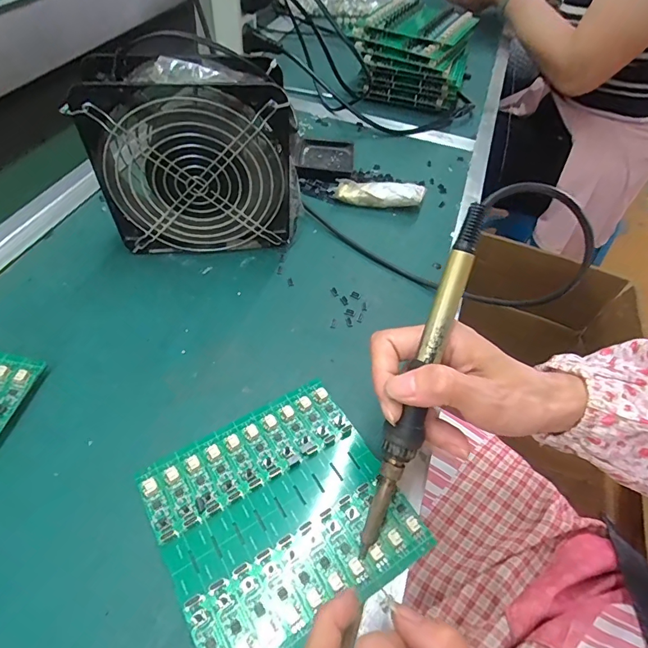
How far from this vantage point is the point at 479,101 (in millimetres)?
627

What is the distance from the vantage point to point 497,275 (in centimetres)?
97.3

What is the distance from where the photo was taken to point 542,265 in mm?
916

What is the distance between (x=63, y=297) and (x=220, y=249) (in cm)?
13.9

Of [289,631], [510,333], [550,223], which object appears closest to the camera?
[289,631]

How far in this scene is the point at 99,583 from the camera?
24.0cm

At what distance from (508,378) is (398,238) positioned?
23.7cm

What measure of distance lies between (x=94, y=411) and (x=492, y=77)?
75.4 cm

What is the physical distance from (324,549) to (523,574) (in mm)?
254

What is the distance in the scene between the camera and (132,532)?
25.6 cm

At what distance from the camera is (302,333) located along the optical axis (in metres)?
0.35

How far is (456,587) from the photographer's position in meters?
0.40

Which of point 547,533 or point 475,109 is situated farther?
point 475,109

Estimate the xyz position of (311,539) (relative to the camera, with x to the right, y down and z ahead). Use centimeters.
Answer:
(-0.7, 12.8, 25.3)

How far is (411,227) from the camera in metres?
0.45

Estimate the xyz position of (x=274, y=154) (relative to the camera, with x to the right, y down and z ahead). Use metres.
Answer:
(-0.039, -0.134, 0.336)

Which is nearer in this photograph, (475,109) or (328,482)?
(328,482)

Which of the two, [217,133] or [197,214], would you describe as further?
[197,214]

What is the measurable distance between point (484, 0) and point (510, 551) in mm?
914

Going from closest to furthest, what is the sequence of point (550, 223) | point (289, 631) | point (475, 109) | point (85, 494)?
point (289, 631) < point (85, 494) < point (475, 109) < point (550, 223)

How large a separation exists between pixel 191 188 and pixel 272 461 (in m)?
0.23

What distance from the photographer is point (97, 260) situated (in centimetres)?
38.7

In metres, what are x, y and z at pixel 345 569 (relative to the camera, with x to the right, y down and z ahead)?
(0.012, 0.142, 0.246)
